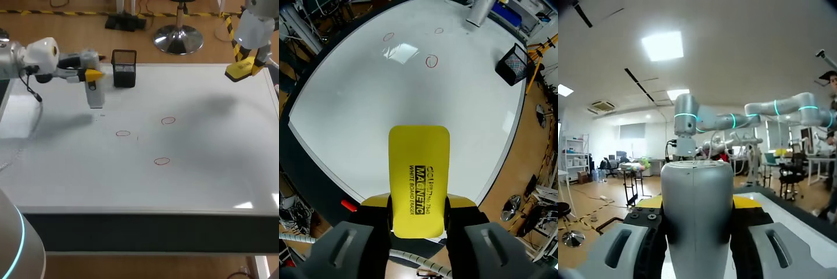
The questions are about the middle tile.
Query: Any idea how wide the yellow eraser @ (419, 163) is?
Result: About 0.047 m
